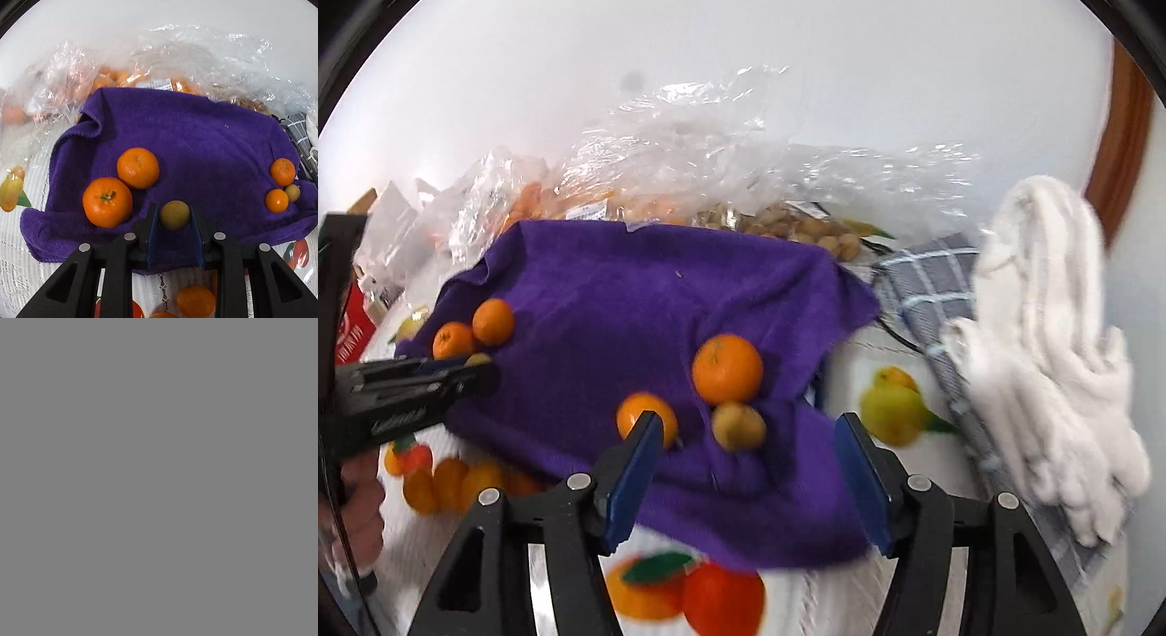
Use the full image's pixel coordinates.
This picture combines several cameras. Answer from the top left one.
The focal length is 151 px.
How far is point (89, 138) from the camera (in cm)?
14.3
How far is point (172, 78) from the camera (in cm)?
21.4
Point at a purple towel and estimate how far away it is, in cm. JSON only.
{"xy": [201, 147], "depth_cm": 19.3}
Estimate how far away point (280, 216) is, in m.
0.159
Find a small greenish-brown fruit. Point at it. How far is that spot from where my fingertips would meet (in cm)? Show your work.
Where the fingertips would meet: at (173, 208), depth ~ 13.1 cm
Small greenish-brown fruit: at (175, 215), depth ~ 10.5 cm
Ahead = object depth - fingertip depth = 10.5 - 13.1 = -2.6 cm
Right of the fingertips ~ 0.1 cm
Down from the fingertips ~ -0.2 cm
Straight-line distance = sqrt(ahead**2 + right**2 + down**2) = sqrt((-2.6)**2 + 0.1**2 + (-0.2)**2) = 2.6 cm
